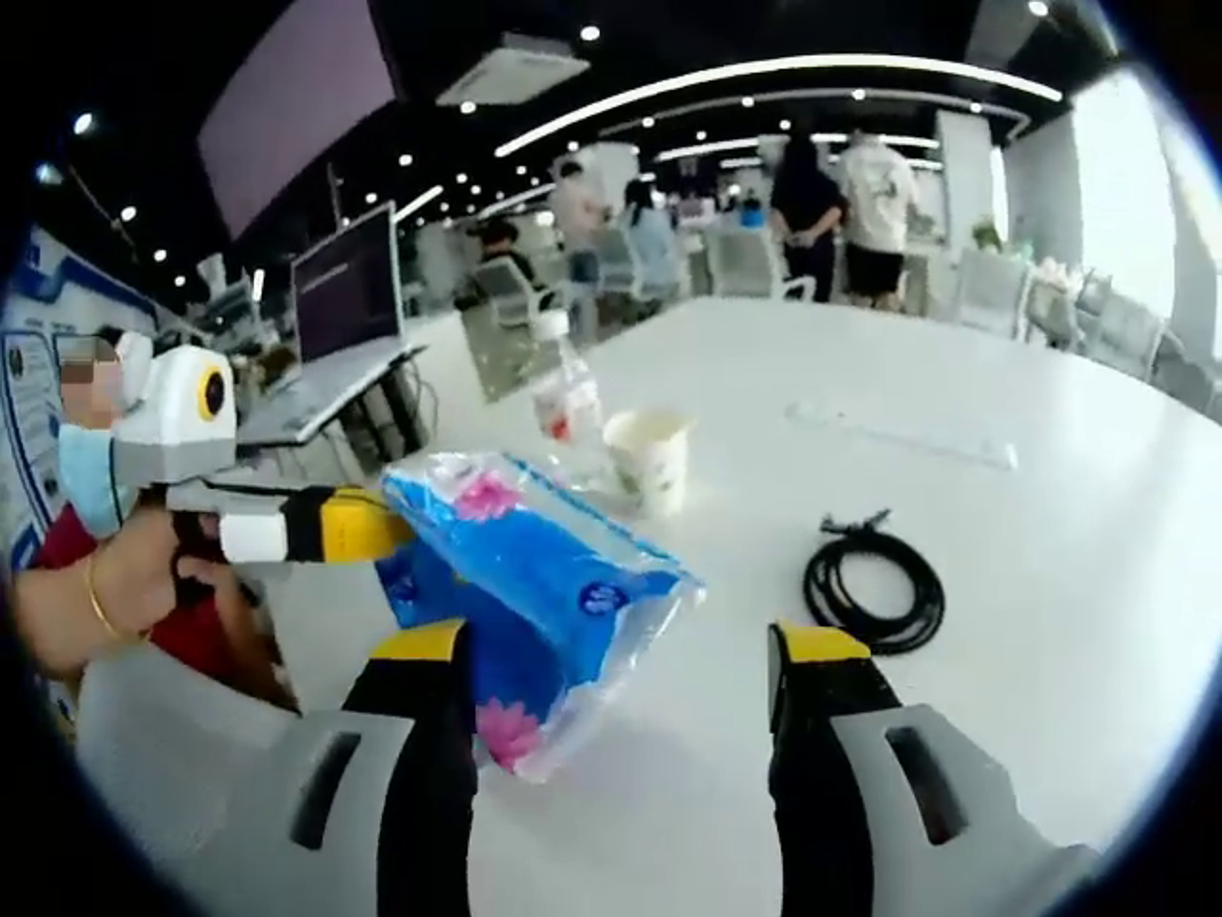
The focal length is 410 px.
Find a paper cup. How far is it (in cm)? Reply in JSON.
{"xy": [659, 469], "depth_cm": 31.7}
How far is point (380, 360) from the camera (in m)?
0.504
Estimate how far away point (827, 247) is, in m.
1.990
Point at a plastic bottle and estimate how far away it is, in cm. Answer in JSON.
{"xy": [566, 402], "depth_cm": 34.9}
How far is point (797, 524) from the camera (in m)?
0.308
